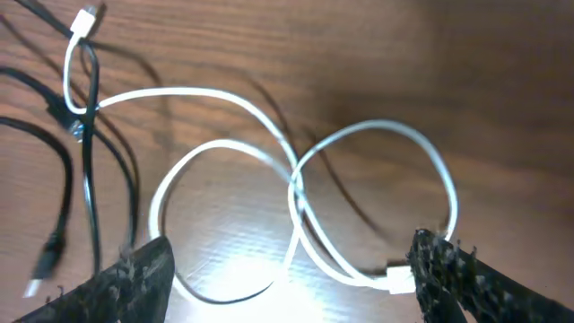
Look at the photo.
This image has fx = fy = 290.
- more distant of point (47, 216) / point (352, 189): Point (47, 216)
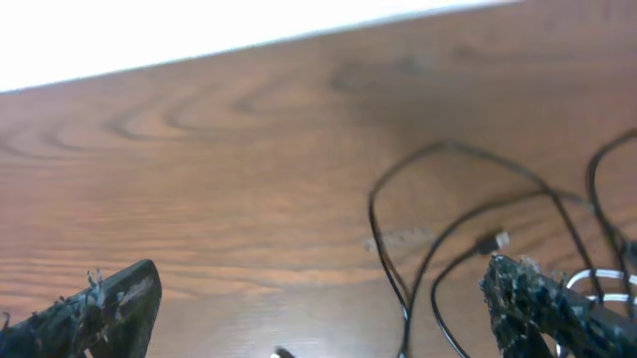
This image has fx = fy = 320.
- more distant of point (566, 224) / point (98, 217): Point (98, 217)
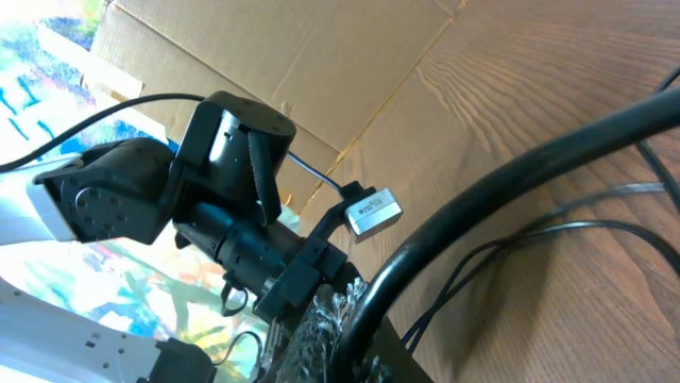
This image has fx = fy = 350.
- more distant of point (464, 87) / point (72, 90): Point (72, 90)
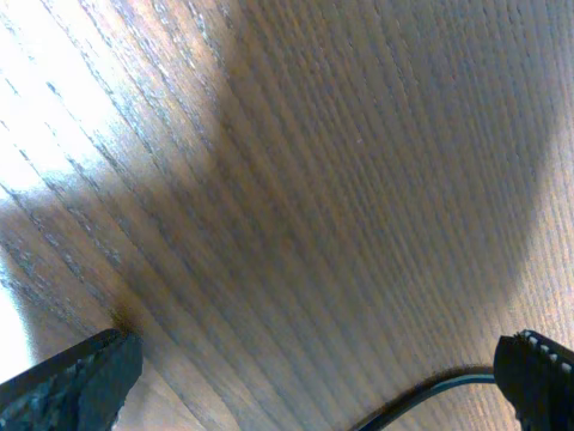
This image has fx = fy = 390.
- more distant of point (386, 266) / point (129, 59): Point (386, 266)
